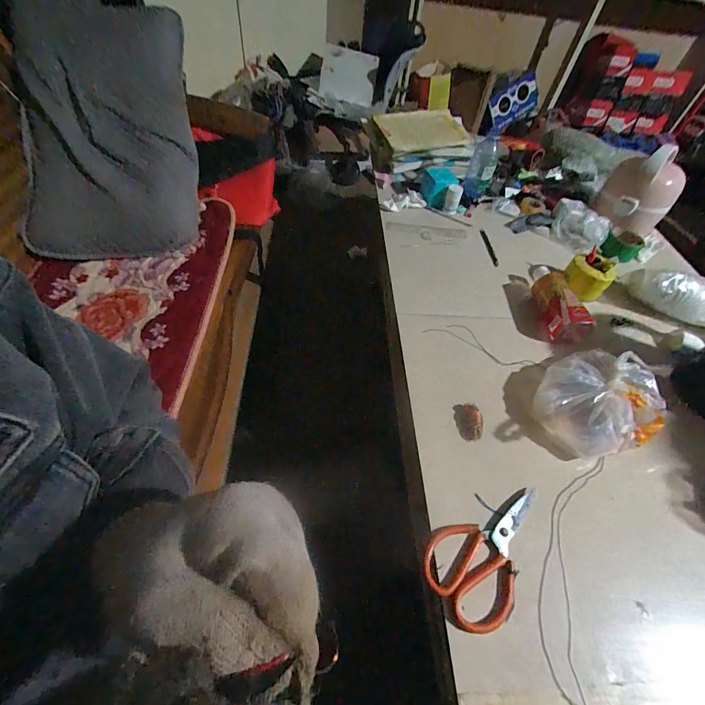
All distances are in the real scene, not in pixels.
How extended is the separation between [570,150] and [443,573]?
1.207 m

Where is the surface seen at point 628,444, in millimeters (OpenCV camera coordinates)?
(405, 135, 516)

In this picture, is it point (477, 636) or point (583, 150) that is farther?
point (583, 150)

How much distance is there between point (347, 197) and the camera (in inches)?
66.46

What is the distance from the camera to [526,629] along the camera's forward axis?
0.402 metres

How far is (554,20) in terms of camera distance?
1.868 m

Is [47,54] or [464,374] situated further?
[47,54]

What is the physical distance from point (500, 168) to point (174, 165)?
0.916m

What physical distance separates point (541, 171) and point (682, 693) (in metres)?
1.173

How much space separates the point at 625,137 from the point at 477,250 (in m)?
2.151

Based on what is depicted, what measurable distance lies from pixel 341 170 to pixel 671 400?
1688mm

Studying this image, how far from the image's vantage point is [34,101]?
0.815 m

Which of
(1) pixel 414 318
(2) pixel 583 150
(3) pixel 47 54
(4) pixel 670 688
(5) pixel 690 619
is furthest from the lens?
(2) pixel 583 150

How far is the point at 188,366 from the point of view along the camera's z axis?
0.725 meters

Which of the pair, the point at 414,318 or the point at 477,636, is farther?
the point at 414,318

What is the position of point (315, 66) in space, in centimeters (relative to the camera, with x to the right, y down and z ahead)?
(-15.4, -120.6, 148.3)

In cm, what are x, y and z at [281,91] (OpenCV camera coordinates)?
(-29.6, -108.4, 145.8)

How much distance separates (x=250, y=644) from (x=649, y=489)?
609 mm

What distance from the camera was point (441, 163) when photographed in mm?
1027

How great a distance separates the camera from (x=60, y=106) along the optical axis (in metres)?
0.826

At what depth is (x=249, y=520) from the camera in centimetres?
15.7

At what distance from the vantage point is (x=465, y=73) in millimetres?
1891

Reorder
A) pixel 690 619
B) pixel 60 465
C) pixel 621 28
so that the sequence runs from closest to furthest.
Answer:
1. pixel 60 465
2. pixel 690 619
3. pixel 621 28
